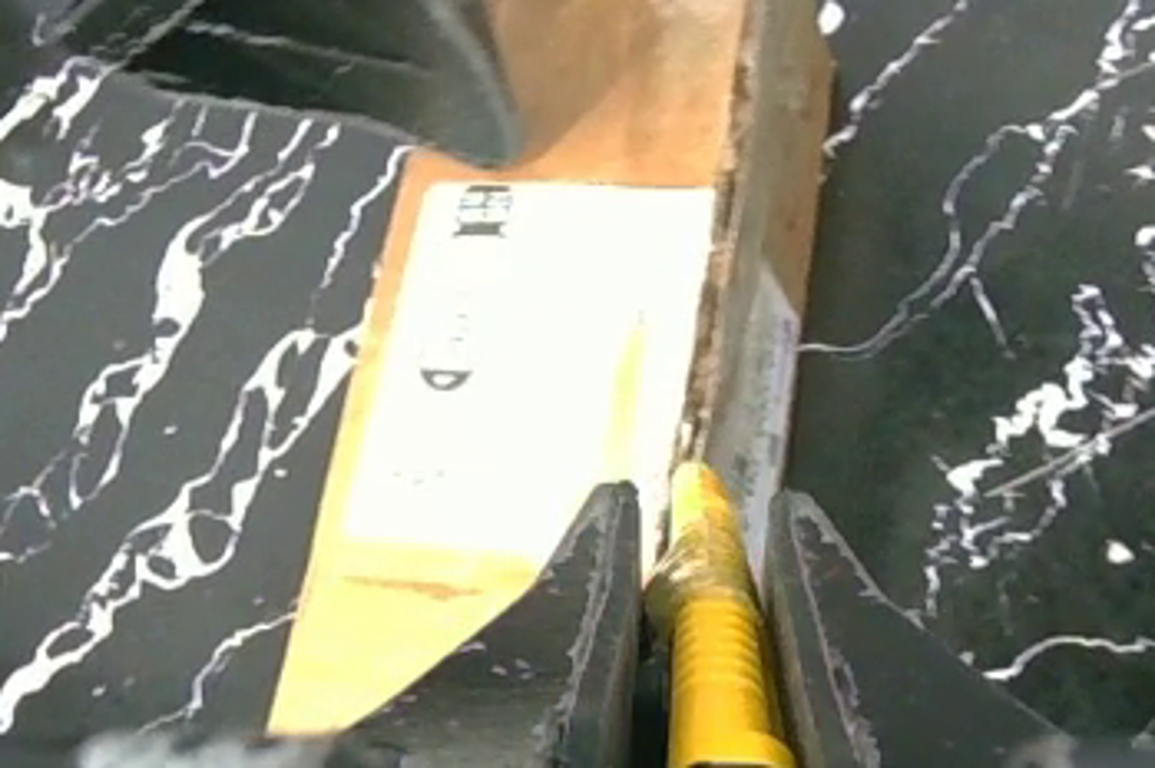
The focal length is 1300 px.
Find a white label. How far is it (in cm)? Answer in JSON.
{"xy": [534, 355], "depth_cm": 25.0}
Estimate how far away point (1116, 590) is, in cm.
27.8
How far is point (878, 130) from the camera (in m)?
0.331
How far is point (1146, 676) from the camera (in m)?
0.270
